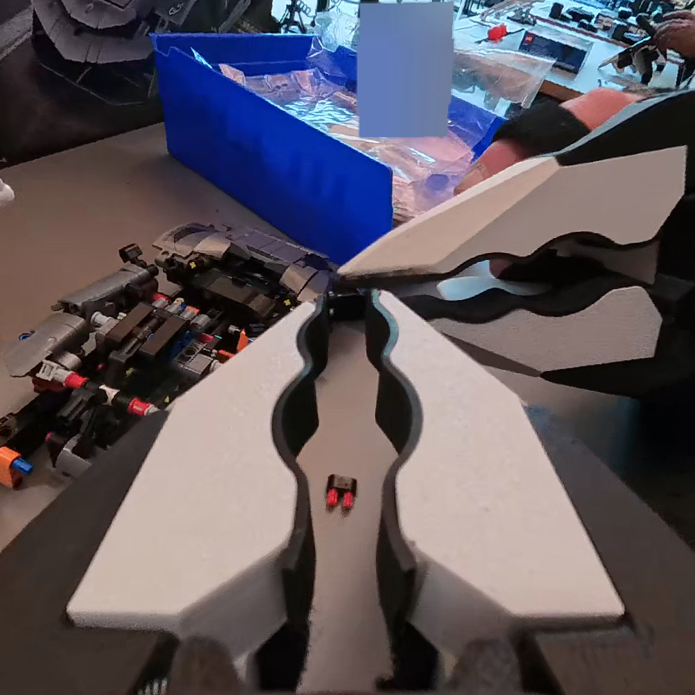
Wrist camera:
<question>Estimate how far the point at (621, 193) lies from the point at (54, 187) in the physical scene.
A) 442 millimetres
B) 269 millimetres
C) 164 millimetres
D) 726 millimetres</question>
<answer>A)</answer>
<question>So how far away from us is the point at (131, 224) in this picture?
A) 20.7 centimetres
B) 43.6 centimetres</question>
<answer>B)</answer>
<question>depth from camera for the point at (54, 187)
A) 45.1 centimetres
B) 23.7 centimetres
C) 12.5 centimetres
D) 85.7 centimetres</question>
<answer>A)</answer>
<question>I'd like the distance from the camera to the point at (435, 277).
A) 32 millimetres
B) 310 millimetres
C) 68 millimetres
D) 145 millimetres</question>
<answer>D)</answer>
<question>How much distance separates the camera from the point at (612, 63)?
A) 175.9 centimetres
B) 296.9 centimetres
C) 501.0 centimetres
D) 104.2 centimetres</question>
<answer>A)</answer>
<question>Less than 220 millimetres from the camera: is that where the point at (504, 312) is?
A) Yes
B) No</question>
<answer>A)</answer>
